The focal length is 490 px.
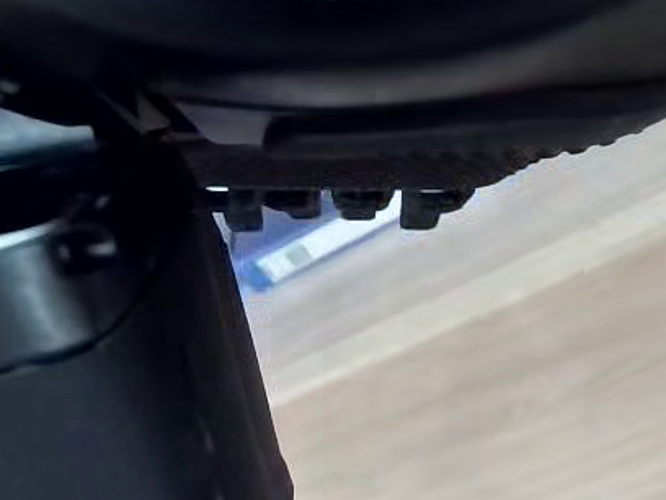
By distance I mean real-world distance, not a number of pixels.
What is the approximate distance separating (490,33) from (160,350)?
4.7cm

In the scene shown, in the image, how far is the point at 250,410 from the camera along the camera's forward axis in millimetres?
70

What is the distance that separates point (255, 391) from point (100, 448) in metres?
0.028

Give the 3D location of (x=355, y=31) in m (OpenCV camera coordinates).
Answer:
(0.002, -0.020, 0.049)

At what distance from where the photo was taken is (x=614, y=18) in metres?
0.051

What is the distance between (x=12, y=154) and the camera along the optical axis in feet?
0.172

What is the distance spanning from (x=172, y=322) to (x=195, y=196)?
0.019 metres

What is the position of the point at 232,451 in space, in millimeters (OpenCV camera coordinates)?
(-14, 28, 64)

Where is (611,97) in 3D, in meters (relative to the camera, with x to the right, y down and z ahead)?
(0.030, -0.016, 0.059)

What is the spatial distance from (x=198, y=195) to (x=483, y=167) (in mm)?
41

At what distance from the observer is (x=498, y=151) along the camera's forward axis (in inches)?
2.66

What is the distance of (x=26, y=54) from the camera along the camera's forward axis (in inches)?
1.95

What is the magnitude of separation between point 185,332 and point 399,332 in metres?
0.185

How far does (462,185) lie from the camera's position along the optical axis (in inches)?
3.32

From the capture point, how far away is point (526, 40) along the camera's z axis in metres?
0.051

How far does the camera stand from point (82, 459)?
0.162 ft

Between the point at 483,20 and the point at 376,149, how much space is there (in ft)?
0.065

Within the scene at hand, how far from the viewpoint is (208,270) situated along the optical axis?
64 mm
